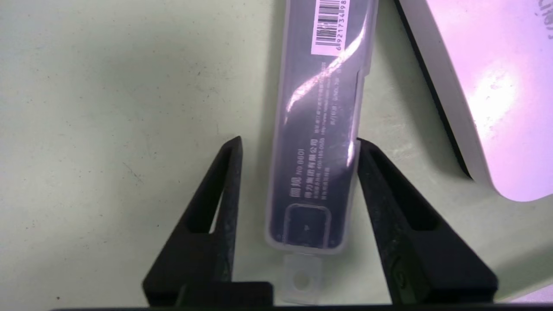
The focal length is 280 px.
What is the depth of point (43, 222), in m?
0.141
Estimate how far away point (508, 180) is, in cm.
9.9
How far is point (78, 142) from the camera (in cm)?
13.6
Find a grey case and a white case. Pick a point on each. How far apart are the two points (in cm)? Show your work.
Grey case: at (318, 129), depth ≈ 11.3 cm
White case: at (497, 95), depth ≈ 9.2 cm
Difference across the image ≈ 5.8 cm
Depth difference = 11.3 − 9.2 = 2.1 cm
Total distance = √(difference across the image² + depth difference²) = √(5.8² + 2.1²) = 6.2 cm
